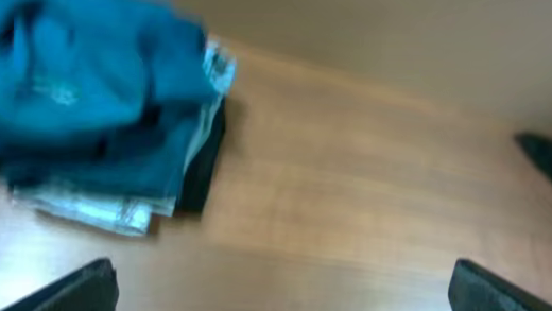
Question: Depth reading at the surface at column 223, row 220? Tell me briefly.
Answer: Along the camera's viewing axis, the surface at column 223, row 220 is 0.466 m out.

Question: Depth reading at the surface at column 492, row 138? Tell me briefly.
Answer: Along the camera's viewing axis, the surface at column 492, row 138 is 0.720 m out.

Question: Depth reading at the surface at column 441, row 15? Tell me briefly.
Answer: Along the camera's viewing axis, the surface at column 441, row 15 is 0.567 m out.

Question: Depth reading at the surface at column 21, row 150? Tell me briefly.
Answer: Along the camera's viewing axis, the surface at column 21, row 150 is 0.327 m out.

